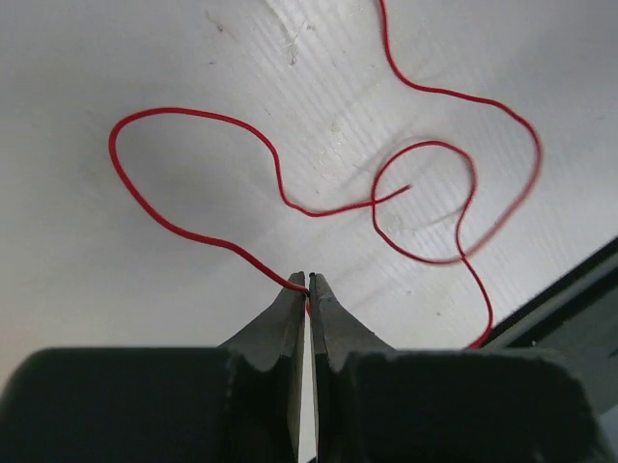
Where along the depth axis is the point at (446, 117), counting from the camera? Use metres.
It's roughly 0.171 metres from the lens.

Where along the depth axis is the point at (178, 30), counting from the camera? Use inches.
Its depth is about 5.3 inches.

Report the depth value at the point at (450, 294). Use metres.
Looks like 0.223 metres.

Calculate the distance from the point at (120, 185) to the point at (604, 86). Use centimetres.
About 22.9 centimetres.

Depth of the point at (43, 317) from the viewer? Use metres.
Maybe 0.178 metres.

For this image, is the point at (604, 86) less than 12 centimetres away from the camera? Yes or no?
no

